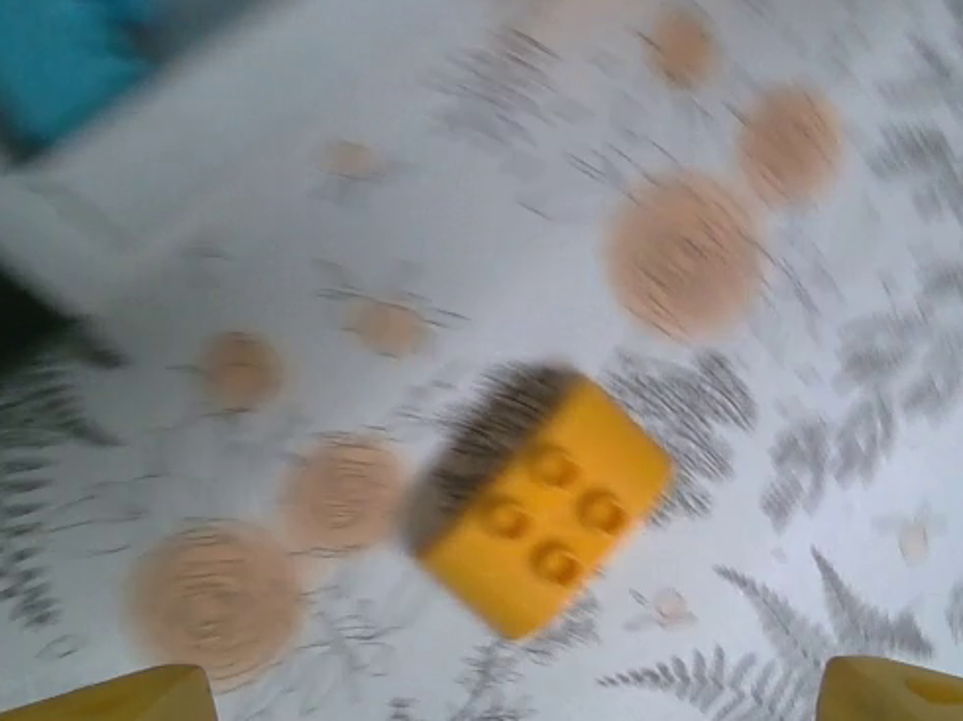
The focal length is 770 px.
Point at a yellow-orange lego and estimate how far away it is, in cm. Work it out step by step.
Pixel: (588, 474)
Opposite edges: (472, 605), (631, 423)
Span in the image = √((631 − 472)² + (605 − 423)²) = 242 px
Real span ≈ 5.8 cm
Distance = focal length × real span / span in the image = 770 × 5.8 / 242 = 18.5 cm
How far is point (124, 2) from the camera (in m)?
0.15
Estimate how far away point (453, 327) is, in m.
0.19
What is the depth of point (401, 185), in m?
0.19
